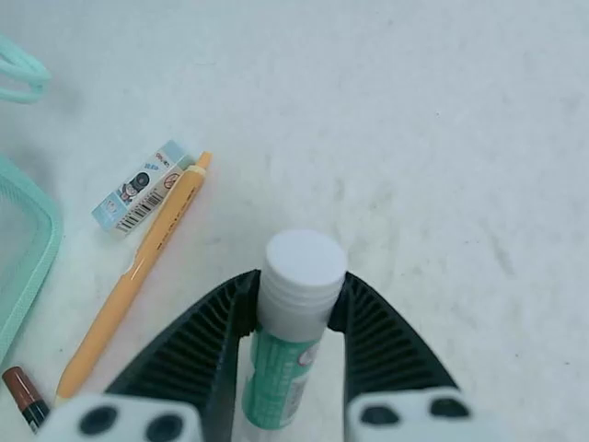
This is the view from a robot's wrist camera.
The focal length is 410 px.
Question: Taking the spot at (490, 307) as the closer one, how much farther is the spot at (194, 120), in cm?
Answer: ~7 centimetres

Question: Determine the distance from the green glue stick located at (293, 322) to the spot at (565, 278). Answer in cm.
Answer: ~14 centimetres

Question: Which is the closer of the two, the green glue stick located at (293, 322) or the spot at (397, 243)?
Answer: The green glue stick located at (293, 322)

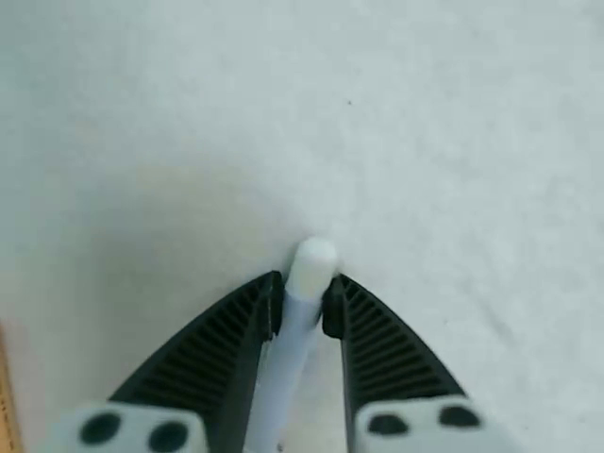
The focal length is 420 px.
Question: Taking the spot at (367, 421) as the closer one, how much farther is the white round-tipped stick located at (307, 269), in cm?
Answer: ~6 centimetres

Question: Determine the distance from the spot at (340, 66) to the white round-tipped stick located at (307, 269). Answer in cm.
Answer: ~6 centimetres

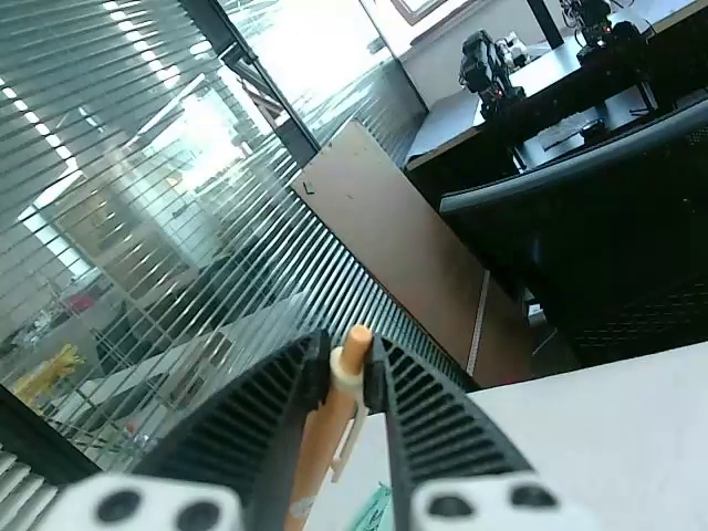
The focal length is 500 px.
Question: Taking the yellow pen located at (345, 387) as the closer one, how much farther is the spot at (672, 396), in cm?
Answer: ~33 centimetres

Question: Determine the distance from the yellow pen located at (345, 387) to the spot at (211, 311). Answer in cm.
Answer: ~91 centimetres

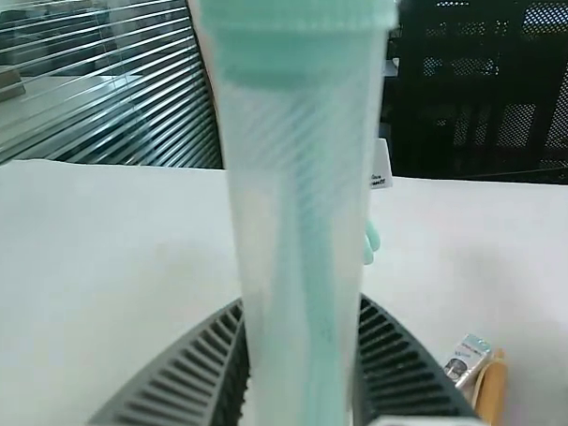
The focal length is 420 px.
Question: Taking the spot at (34, 349) as the closer one, how much farther is the spot at (212, 224), in cm?
Answer: ~10 centimetres

Question: Determine the distance from the spot at (472, 301) to the spot at (413, 213). Answer in cm.
Answer: ~11 centimetres

